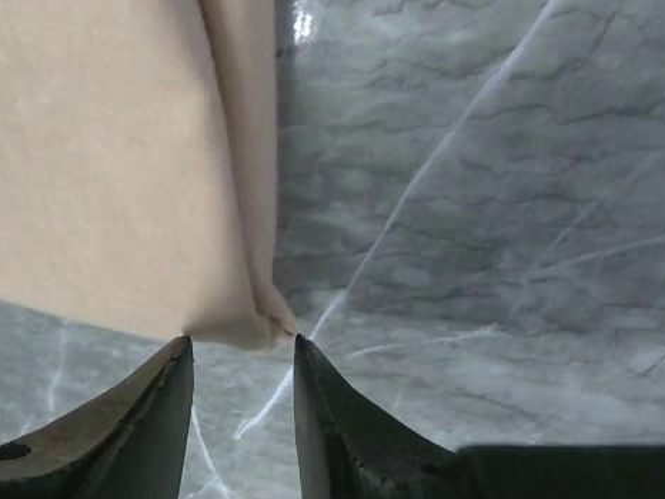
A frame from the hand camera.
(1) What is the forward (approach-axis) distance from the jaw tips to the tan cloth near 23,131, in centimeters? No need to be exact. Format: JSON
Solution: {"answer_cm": 4}
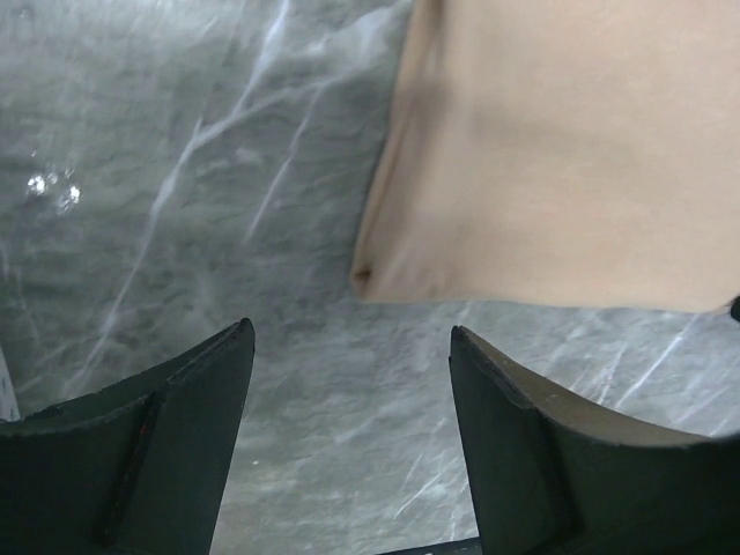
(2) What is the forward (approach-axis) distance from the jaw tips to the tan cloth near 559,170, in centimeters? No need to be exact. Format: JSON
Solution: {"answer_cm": 8}
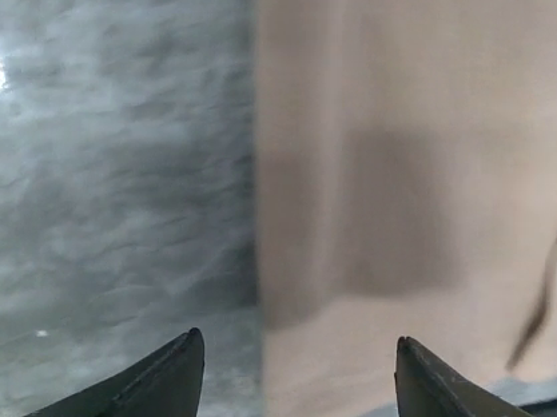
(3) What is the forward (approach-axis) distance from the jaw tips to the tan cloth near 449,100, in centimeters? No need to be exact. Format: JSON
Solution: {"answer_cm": 5}
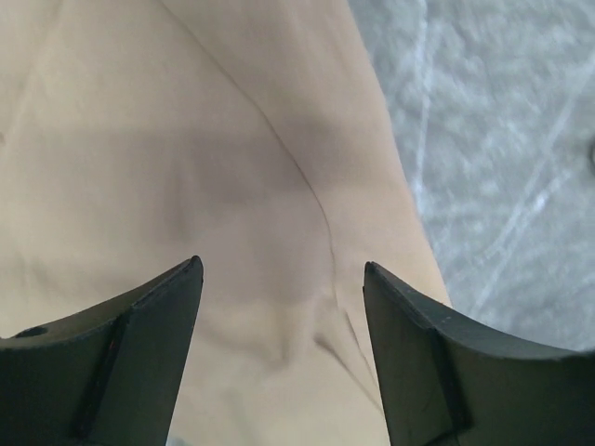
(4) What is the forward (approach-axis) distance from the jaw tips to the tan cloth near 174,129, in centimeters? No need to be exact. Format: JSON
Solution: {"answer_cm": 6}
